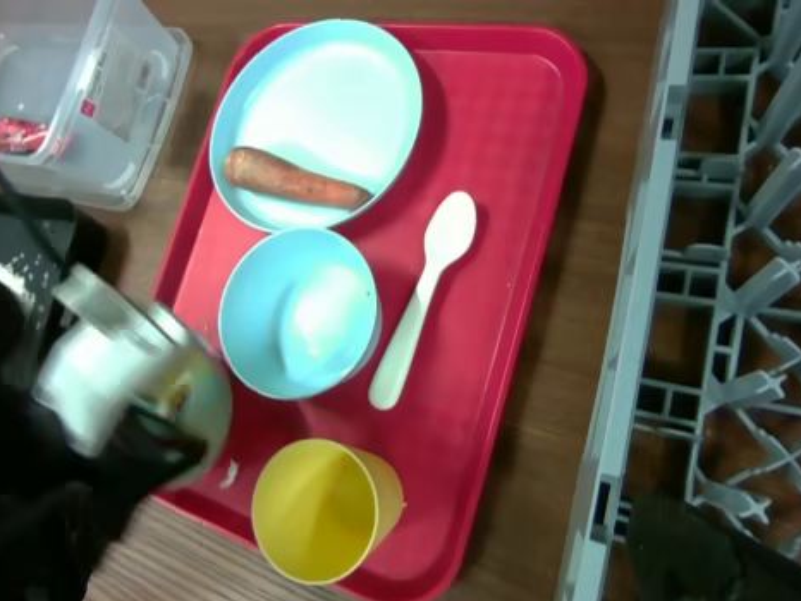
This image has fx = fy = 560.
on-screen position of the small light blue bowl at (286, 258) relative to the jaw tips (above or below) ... above
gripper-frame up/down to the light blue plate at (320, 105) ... up by 32 millimetres
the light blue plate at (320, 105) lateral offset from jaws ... left by 37 millimetres
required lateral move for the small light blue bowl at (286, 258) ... left
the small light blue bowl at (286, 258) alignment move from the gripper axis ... left by 58 millimetres, then down by 67 millimetres
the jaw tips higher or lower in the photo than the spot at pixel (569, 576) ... higher
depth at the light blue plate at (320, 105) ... 459 millimetres
